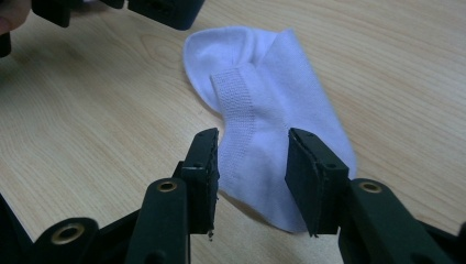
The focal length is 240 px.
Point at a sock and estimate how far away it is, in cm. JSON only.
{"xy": [253, 78], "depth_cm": 13.8}
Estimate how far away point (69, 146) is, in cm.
14.3
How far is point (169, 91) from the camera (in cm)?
16.0
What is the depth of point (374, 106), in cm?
14.8
